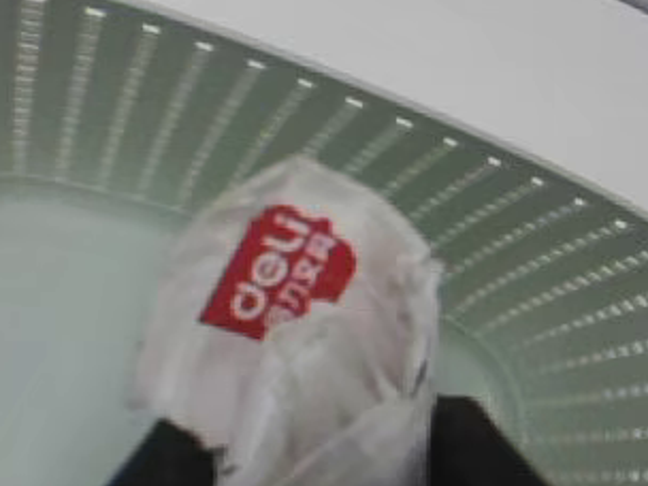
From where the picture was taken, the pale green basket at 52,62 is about 21.9 centimetres away.
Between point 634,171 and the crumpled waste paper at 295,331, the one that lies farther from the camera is point 634,171.
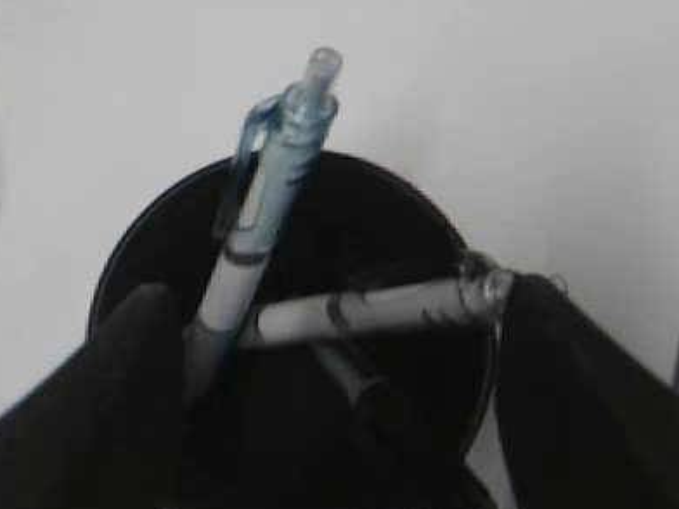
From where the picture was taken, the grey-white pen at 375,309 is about 18.2 centimetres away.
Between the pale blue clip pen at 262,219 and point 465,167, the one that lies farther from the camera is point 465,167.
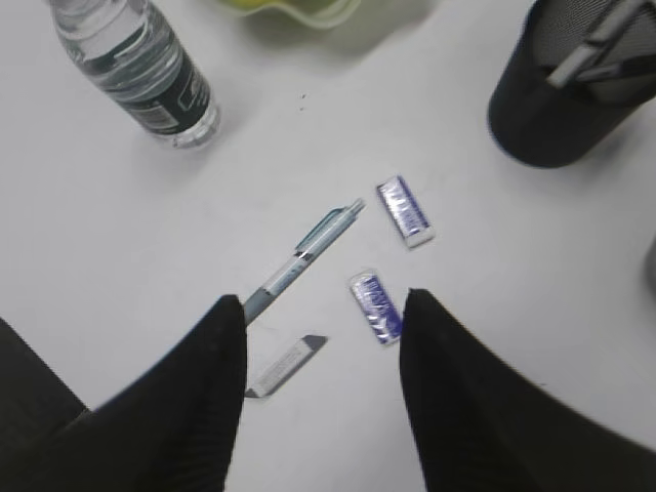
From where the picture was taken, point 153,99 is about 32.3 centimetres away.
